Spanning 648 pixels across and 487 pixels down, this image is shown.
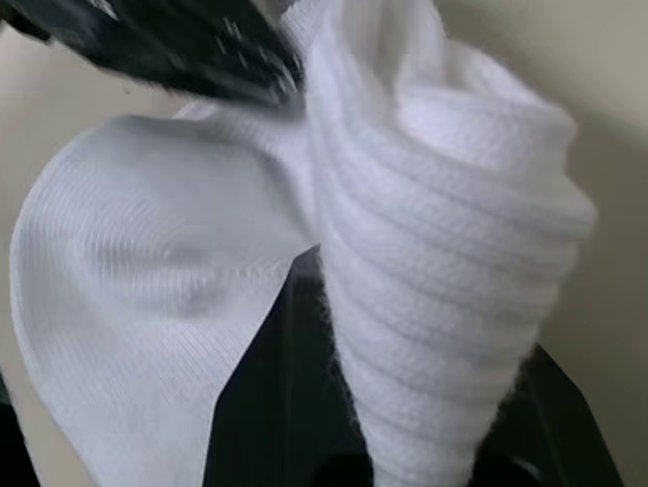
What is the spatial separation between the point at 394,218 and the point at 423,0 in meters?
0.042

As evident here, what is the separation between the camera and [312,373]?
0.064m

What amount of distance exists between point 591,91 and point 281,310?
69mm

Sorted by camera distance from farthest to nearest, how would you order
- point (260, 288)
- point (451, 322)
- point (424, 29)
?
point (260, 288) → point (424, 29) → point (451, 322)

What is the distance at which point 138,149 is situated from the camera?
0.128 m

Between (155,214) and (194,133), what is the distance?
0.023 meters

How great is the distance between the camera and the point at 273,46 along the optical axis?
0.107m

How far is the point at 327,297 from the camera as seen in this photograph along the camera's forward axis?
0.231 ft

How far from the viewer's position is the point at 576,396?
6.3 centimetres

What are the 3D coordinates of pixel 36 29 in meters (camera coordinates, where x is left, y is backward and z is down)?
(0.065, -0.144, -0.048)

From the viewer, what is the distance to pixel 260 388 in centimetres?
6.4

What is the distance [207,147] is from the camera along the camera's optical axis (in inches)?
4.99

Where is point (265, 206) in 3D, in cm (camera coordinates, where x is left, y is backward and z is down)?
(1.0, -11.5, -0.6)

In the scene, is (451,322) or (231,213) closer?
(451,322)

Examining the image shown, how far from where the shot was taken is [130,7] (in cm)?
10.6

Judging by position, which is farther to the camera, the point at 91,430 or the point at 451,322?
the point at 91,430

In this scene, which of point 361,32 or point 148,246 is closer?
point 361,32

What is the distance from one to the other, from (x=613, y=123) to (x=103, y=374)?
0.096 m

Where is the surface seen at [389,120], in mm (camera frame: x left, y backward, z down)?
(-6, -61, -11)

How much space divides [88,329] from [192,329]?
0.023 meters

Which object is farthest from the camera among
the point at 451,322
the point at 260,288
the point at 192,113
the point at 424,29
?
the point at 192,113

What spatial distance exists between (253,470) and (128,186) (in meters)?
0.076

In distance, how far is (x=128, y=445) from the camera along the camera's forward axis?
11.6 centimetres
